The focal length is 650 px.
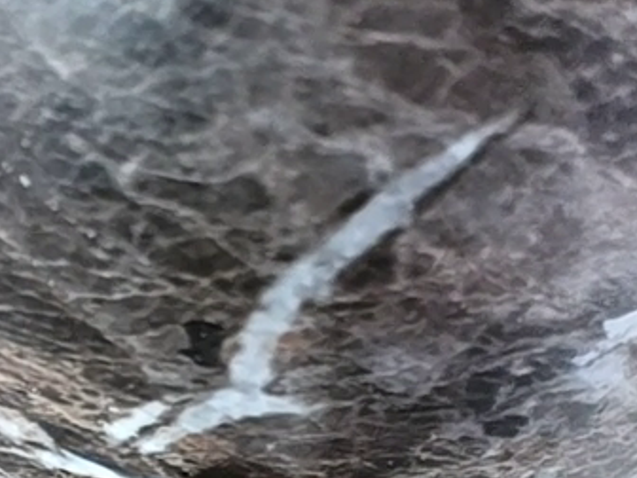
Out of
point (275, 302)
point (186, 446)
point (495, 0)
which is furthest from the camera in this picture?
point (186, 446)

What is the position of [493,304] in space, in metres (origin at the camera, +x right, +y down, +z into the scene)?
(0.018, 0.007, 0.064)

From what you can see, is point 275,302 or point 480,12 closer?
point 480,12

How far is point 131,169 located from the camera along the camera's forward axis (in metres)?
0.055

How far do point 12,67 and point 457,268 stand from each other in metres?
0.044

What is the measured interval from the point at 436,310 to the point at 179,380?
0.108 ft

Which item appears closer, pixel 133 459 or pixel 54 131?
pixel 54 131

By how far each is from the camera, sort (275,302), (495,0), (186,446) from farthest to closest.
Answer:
1. (186,446)
2. (275,302)
3. (495,0)

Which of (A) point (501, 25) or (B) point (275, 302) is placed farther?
(B) point (275, 302)

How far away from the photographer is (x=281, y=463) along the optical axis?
0.090 meters

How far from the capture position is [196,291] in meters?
0.065

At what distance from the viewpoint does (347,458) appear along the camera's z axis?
87mm

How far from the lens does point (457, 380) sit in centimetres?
7.3

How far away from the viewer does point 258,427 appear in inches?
3.28

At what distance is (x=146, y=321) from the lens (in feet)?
0.228

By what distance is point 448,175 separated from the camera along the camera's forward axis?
0.174 ft

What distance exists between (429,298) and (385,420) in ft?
0.077

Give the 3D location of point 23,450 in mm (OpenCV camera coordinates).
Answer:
(-49, 37, 98)

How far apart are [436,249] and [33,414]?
2.58 inches

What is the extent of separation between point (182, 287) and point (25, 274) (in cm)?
1.8

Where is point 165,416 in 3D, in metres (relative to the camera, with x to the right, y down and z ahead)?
(-0.020, 0.024, 0.084)

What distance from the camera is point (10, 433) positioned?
9.4 cm
